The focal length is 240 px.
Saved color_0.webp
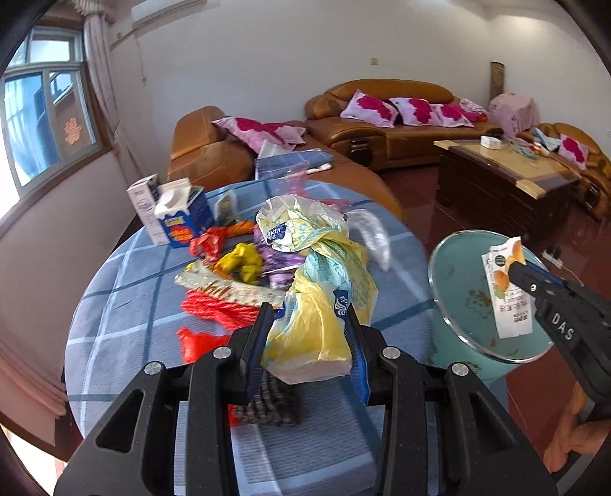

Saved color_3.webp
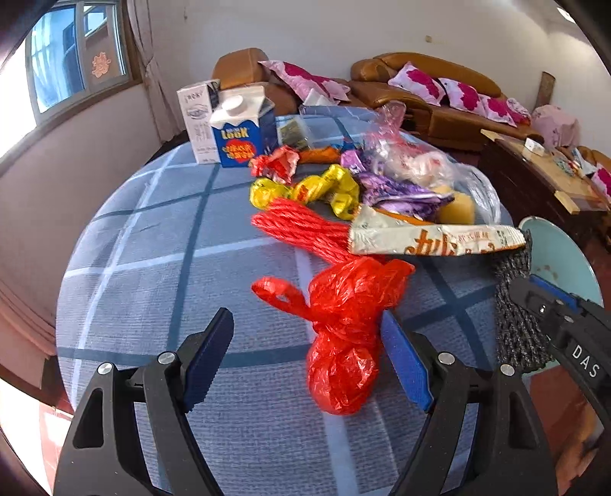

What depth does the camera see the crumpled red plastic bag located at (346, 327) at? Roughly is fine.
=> 11 centimeters
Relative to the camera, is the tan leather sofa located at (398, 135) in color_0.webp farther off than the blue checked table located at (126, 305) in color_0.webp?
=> Yes
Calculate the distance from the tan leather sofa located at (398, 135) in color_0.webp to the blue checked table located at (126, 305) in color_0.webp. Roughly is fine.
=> 203 centimeters
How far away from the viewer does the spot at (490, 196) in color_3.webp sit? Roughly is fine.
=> 18 centimeters
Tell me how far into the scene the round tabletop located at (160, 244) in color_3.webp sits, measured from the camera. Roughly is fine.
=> 22 centimeters
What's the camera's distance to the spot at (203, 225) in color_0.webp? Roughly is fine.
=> 38 centimeters
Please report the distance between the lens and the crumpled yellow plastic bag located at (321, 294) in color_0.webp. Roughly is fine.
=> 10 centimeters
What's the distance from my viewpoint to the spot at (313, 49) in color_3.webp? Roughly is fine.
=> 171 centimeters
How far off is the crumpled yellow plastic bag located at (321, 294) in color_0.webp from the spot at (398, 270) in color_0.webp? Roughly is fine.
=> 18 centimeters
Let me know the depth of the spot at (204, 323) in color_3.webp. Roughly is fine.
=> 16 centimeters
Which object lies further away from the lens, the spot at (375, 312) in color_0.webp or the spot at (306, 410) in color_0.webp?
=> The spot at (375, 312) in color_0.webp
